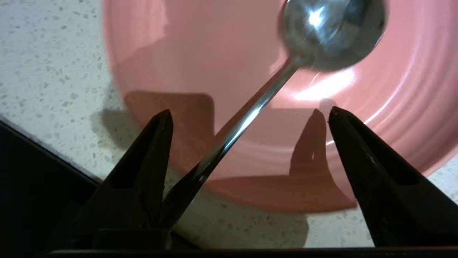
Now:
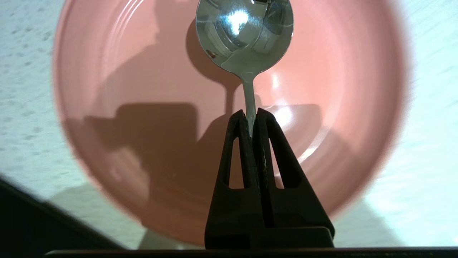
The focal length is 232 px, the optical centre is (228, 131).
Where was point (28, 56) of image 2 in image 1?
[63, 19]
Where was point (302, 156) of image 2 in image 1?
hidden
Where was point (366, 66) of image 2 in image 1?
[436, 22]
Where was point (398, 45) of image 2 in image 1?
out of view
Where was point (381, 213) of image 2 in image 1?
[446, 191]
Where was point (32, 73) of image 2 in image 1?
[68, 37]
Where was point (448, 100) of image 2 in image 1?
out of view
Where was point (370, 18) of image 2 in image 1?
out of view
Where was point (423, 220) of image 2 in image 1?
out of view
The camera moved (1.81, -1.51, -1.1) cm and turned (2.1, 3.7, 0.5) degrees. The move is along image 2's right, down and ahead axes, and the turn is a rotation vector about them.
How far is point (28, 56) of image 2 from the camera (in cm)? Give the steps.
In image 1: (63, 19)
Lens distortion: small
Without the rotation = (63, 19) rotated by (-2.1, -3.7, -0.5) degrees = (41, 26)
Parallax in y = 26 − 56 = -30 px
Pixels from centre = 26 − 131 = -105 px
Depth = (focal length × move down − pixels from centre × move ahead) ÷ parallax = (232 × (-1.51) − (-105) × (-1.1)) ÷ (-30) = (-350.32 − 115.5) ÷ (-30) = -465.82 ÷ (-30) = 15.5 cm
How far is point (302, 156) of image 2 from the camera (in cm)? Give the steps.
In image 1: hidden, so can't triangulate
Estimated depth ≈ 15.0 cm
